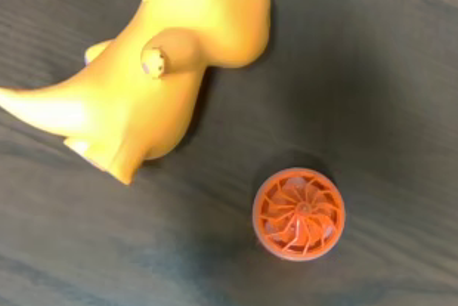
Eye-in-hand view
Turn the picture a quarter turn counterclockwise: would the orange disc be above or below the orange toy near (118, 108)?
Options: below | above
above
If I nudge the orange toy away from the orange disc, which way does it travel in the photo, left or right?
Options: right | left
left
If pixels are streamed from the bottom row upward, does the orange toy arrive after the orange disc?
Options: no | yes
yes
